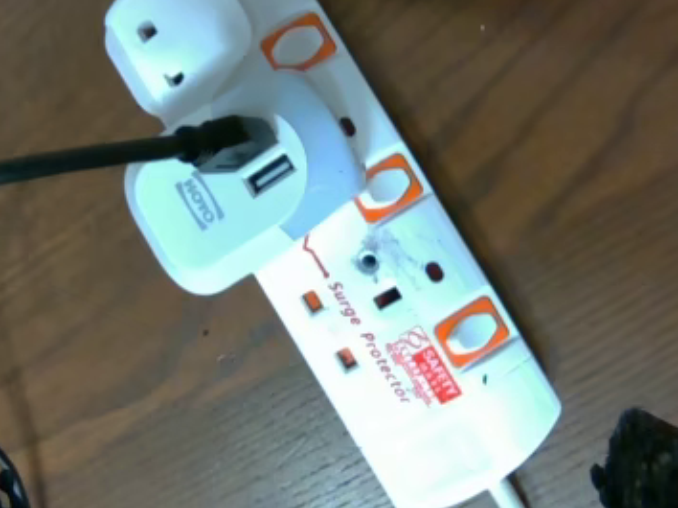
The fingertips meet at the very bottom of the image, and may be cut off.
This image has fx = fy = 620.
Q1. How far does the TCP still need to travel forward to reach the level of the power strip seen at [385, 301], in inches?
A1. ~4.4 in.

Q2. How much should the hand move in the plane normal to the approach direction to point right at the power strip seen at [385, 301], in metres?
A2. Right: 0.039 m / down: 0.028 m.

